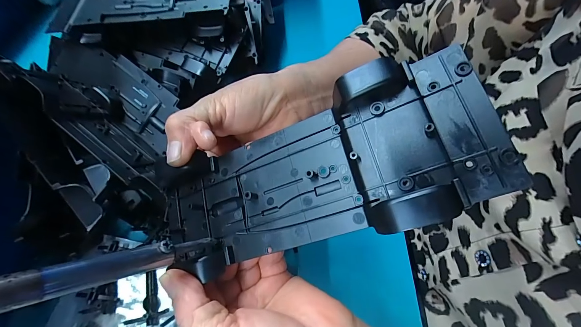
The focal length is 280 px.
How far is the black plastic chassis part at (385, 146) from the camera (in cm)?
15.3
